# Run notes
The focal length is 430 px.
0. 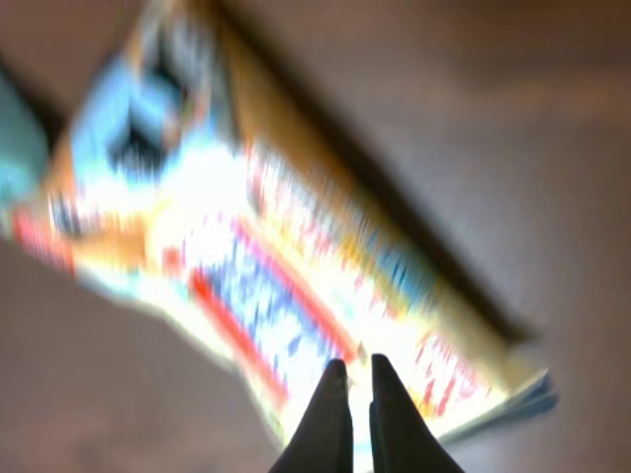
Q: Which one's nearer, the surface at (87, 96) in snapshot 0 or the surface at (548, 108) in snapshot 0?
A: the surface at (548, 108) in snapshot 0
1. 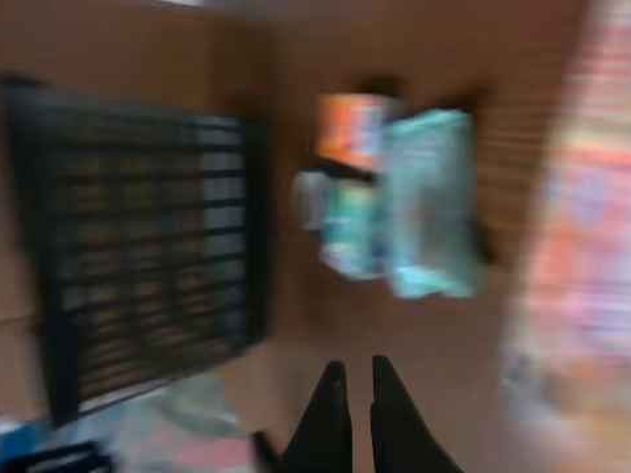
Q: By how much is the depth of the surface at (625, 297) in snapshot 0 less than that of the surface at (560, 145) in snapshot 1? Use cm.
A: 4.3 cm
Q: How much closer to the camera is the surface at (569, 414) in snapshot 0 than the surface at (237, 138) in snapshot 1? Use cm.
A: 33.2 cm
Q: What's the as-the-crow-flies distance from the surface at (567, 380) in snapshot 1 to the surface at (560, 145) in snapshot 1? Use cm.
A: about 12.3 cm
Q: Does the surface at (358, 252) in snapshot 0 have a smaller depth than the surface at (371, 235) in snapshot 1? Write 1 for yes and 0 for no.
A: 1
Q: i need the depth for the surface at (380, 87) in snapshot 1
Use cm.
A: about 33.6 cm
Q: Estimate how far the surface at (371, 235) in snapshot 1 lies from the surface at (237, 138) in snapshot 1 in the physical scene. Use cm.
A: about 26.8 cm
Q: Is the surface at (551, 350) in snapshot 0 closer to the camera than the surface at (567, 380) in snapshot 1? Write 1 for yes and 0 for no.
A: 1
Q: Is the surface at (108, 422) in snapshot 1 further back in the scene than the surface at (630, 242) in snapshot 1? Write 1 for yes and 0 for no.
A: 1
